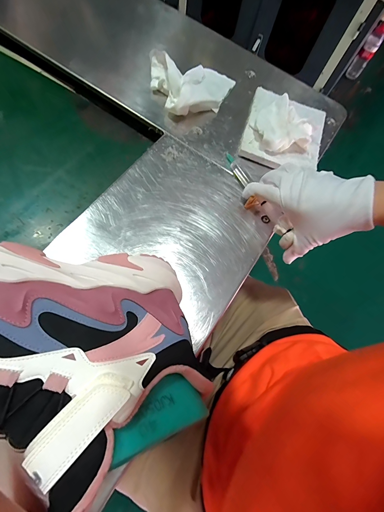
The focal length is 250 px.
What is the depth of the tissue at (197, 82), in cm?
44.2
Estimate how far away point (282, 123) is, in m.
0.396
